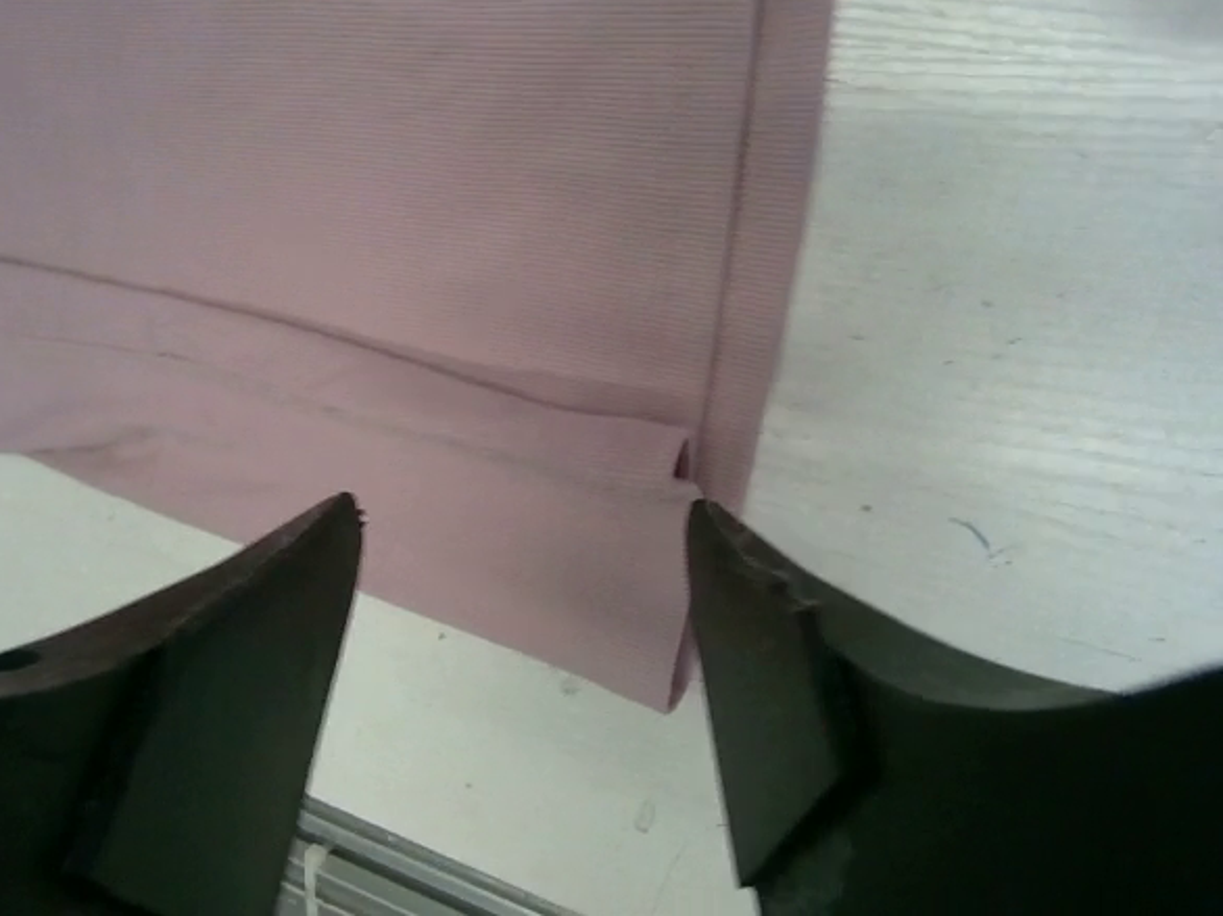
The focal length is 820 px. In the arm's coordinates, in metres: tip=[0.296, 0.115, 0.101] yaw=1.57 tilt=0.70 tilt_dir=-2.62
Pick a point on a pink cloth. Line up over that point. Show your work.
Pink cloth: pixel (410, 211)
Spot straight below the gripper: (655, 404)
Gap right in the picture ≈ -0.074 m
Gap up in the picture ≈ 0.051 m
Picture right, in the arm's axes = (cos(yaw), sin(yaw)) = (cos(1.57), sin(1.57)) = (0.001, 1.000)
Picture up, in the arm's axes = (-sin(yaw), cos(yaw)) = (-1.000, 0.001)
Move = gap right · picture right + gap up · picture up = -0.074 · (0.001, 1.000) + 0.051 · (-1.000, 0.001) = (-0.051, -0.074) m
New position = tip + move = (0.296, 0.115) + (-0.051, -0.074) = (0.245, 0.041) m
Distance to move = √((-0.051)² + (-0.074)²) = 0.090 m
Lined up before the move (within 0.02 m)? 0.090 ≥ 0.02, so no
